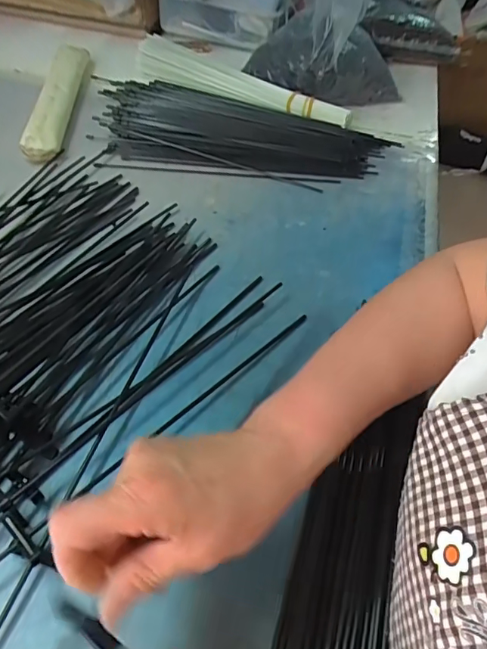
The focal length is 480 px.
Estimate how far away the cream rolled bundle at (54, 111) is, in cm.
71.6
